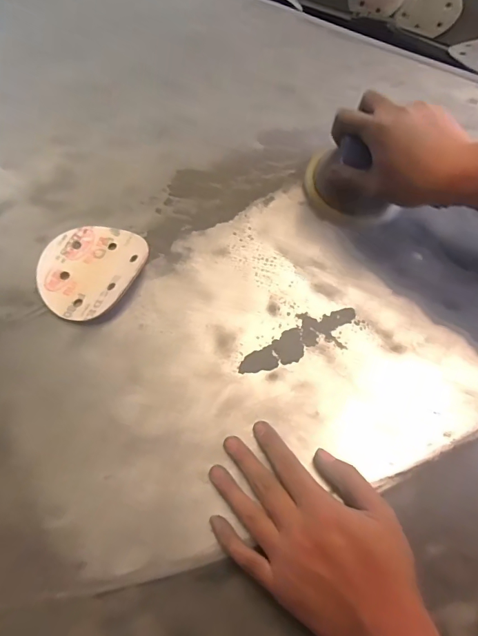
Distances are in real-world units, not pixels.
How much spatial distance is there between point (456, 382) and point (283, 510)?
202mm

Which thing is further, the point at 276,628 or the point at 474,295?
the point at 474,295

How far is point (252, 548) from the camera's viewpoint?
335 mm

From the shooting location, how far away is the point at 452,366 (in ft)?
1.326

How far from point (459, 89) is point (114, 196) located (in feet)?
1.798

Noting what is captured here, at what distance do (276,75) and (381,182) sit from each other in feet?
1.170

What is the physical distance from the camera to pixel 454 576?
1.139 feet

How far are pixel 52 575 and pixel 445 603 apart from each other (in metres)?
0.318

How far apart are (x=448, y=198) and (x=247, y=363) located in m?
0.250

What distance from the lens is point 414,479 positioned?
0.355 metres

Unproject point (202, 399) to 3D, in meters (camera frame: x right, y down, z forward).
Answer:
(-0.035, 0.078, 0.406)

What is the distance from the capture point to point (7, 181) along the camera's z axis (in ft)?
1.765

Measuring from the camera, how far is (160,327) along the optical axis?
43.6cm

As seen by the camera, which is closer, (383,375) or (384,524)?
(384,524)

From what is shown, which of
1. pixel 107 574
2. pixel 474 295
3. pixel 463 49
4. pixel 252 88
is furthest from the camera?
pixel 463 49

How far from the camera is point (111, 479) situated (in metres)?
0.378

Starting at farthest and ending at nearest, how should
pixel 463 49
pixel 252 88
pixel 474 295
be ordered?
pixel 463 49, pixel 252 88, pixel 474 295

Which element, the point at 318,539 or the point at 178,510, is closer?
the point at 318,539

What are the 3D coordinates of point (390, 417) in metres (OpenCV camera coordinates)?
(0.137, 0.090, 0.384)

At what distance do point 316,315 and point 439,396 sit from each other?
13.7cm

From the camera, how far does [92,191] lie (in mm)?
526

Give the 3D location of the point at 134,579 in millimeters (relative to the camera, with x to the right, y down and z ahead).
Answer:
(-84, 209, 341)

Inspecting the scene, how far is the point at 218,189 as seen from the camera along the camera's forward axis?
1.723 ft
